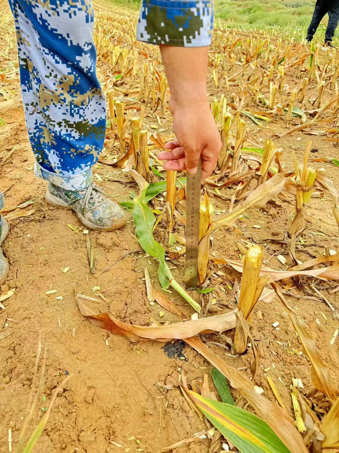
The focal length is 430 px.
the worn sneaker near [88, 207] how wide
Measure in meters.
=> 0.094 m
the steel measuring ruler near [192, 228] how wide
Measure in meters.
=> 0.024 m
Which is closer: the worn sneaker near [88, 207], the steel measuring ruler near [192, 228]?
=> the steel measuring ruler
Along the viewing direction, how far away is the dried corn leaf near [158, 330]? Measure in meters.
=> 0.774 m
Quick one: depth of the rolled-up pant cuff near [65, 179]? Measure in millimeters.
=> 1008 mm
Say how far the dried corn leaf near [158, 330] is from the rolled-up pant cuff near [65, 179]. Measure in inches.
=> 17.4 in
